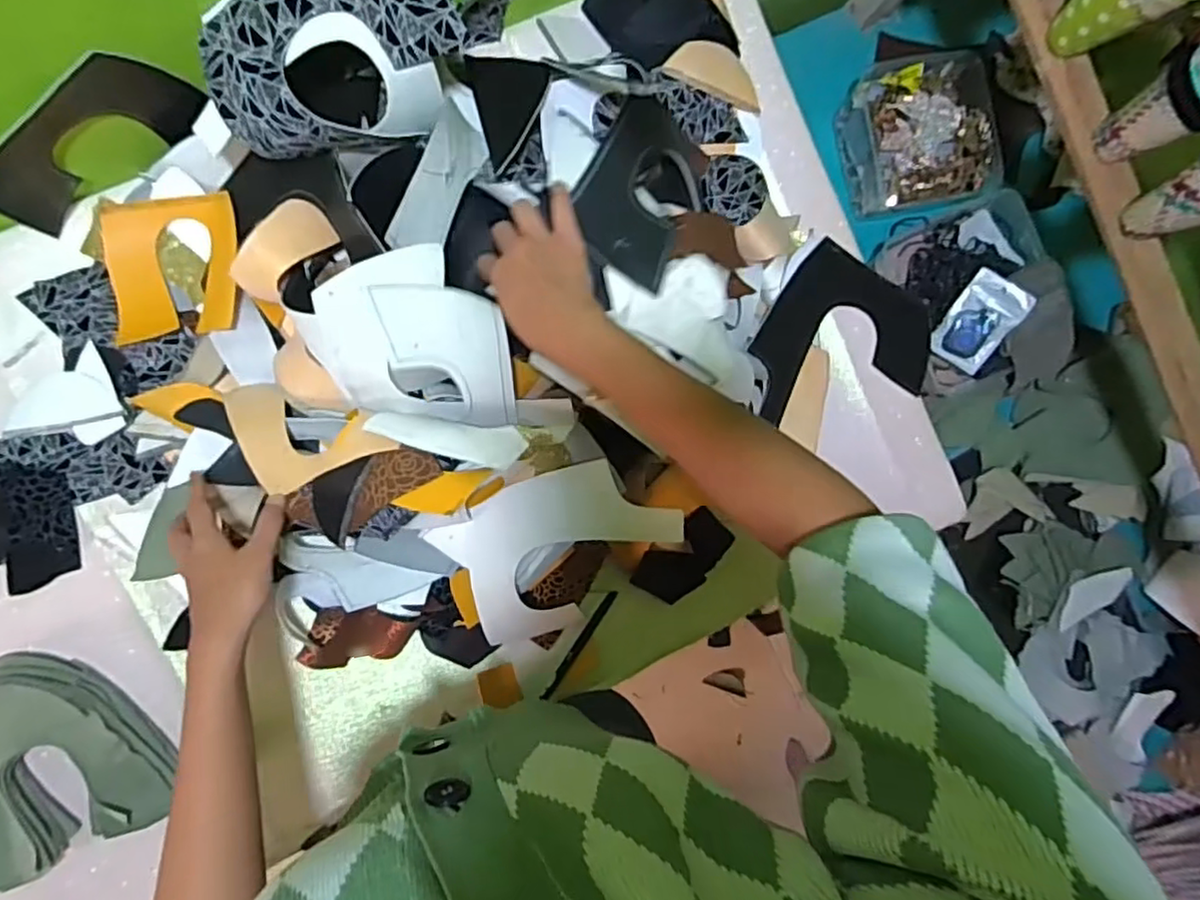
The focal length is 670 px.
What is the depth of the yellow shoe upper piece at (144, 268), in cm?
55.7
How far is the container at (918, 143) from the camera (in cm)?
79.1
